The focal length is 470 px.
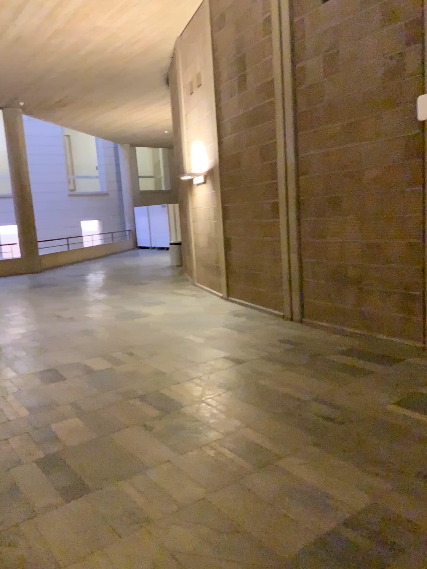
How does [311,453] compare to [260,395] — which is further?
[260,395]

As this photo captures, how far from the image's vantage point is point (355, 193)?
4988 millimetres

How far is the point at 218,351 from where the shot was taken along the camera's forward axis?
4984 mm

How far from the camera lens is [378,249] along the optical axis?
488cm

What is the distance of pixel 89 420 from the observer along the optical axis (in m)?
3.48

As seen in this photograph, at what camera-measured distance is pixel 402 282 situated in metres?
4.70

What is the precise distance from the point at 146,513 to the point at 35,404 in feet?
6.04

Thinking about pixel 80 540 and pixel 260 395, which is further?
pixel 260 395

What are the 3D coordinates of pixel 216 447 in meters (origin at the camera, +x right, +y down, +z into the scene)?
(0.02, 1.06, 2.98)

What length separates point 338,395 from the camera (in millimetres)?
3633

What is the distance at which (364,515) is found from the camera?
2240 millimetres

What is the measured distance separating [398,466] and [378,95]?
3.54 m

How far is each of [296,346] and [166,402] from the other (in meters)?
1.76

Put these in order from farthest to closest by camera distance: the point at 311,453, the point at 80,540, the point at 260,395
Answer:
the point at 260,395, the point at 311,453, the point at 80,540

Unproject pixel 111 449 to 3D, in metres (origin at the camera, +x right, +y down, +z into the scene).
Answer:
(-0.65, 1.09, 3.03)

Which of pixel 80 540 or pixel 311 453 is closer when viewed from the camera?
pixel 80 540

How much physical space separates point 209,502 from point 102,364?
2604mm

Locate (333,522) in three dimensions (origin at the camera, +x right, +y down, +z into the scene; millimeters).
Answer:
(567, 1144, 2213)

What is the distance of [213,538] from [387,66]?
4327 mm

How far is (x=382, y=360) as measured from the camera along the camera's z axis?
4.34 meters

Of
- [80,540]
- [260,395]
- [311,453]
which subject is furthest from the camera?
[260,395]

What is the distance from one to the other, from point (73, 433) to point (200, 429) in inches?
34.7

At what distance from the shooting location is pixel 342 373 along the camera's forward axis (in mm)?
4090
